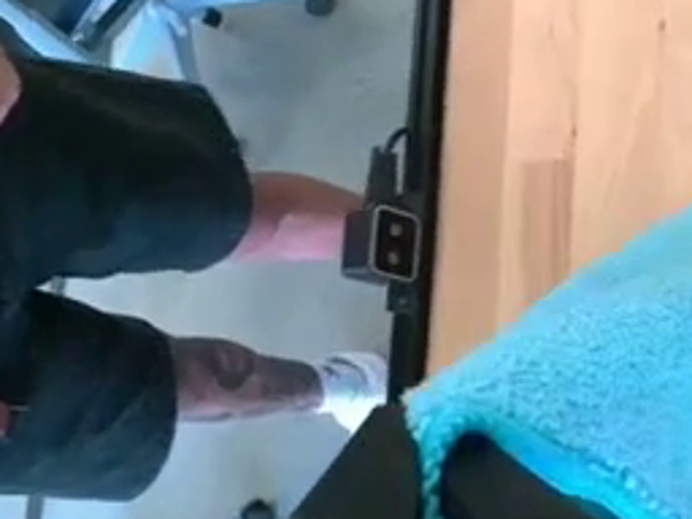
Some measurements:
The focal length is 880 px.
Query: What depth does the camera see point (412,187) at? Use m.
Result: 0.590 m
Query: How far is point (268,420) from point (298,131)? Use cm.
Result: 60.5 cm
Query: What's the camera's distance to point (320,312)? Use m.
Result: 1.656 m
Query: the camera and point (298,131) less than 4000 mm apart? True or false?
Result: True
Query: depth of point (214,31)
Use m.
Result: 2.081 m
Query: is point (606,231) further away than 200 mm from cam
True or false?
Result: True
